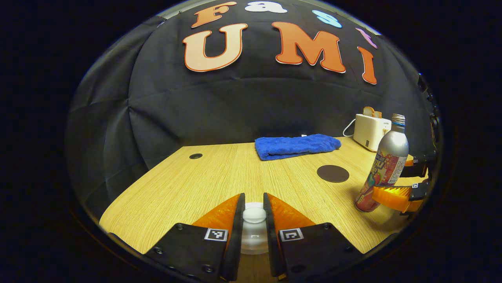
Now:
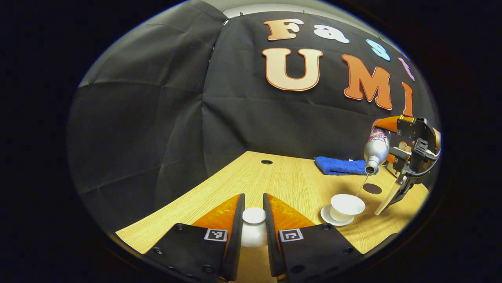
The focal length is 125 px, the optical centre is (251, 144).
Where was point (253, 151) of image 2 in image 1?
[188, 146]
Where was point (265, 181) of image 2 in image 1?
[181, 181]
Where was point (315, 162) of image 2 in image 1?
[255, 145]
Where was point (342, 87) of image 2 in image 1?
[272, 54]
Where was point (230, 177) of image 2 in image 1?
[148, 181]
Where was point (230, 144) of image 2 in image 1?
[163, 143]
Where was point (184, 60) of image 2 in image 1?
[110, 72]
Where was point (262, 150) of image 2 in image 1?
[197, 142]
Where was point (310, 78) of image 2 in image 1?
[231, 52]
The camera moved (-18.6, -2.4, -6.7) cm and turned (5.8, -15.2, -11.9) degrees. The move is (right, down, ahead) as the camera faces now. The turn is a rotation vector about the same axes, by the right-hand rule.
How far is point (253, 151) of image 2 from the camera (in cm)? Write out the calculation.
In image 1: (188, 146)
Lens distortion: too large to triangulate
Estimated depth ≈ 74.5 cm
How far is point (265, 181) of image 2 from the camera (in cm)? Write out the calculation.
In image 1: (181, 181)
Lens distortion: too large to triangulate
Estimated depth ≈ 40.2 cm
